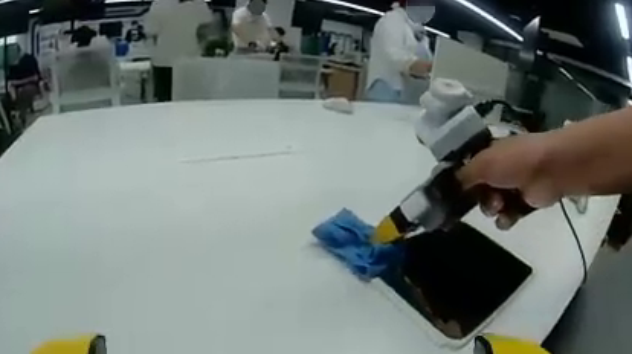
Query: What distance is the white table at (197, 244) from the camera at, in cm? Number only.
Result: 41.0
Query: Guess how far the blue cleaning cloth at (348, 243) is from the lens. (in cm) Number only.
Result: 38.8
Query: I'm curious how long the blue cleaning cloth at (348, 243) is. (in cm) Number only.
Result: 10.9
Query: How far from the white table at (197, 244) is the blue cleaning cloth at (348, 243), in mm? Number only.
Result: 192
